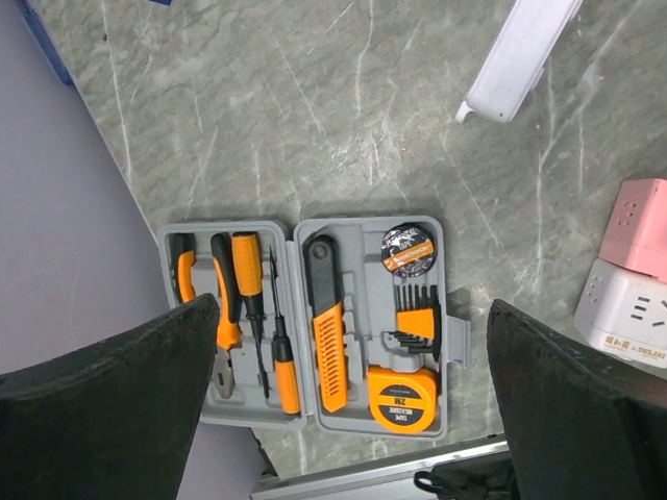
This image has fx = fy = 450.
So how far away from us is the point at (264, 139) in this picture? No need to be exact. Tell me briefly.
Depth: 38 centimeters.
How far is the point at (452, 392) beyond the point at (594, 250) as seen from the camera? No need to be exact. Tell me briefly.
Around 6 centimeters, I think.
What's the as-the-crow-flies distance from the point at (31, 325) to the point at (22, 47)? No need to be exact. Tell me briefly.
Roughly 26 centimeters.
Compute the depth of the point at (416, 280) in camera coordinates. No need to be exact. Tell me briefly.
Roughly 37 centimeters from the viewpoint.
